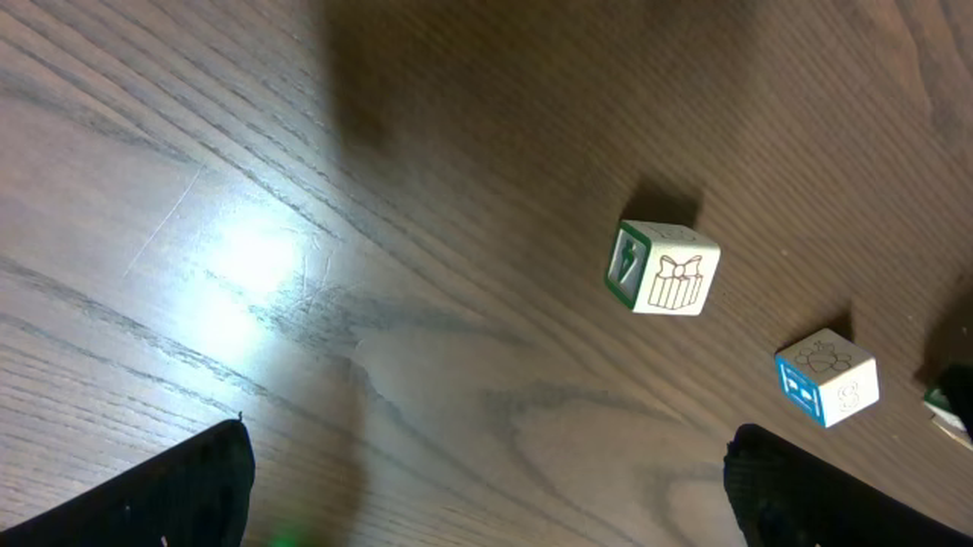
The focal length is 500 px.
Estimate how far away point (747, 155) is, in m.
0.21
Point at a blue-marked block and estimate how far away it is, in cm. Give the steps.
Pixel: (827, 379)
Edge pixels: (788, 398), (870, 354)
Apparent span = √((870 − 788)² + (398 − 354)²) = 93 px
Real span ≈ 4.5 cm
Depth = focal length × real span / apparent span = 500 × 4.5 / 93 = 24.2 cm
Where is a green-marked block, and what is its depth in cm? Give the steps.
Pixel: (665, 268)
Edge pixels: (611, 257), (711, 282)
Apparent span = √((711 − 611)² + (282 − 257)²) = 103 px
Real span ≈ 4.0 cm
Depth = focal length × real span / apparent span = 500 × 4.0 / 103 = 19.4 cm
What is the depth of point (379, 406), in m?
0.22
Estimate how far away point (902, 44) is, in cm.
20.3
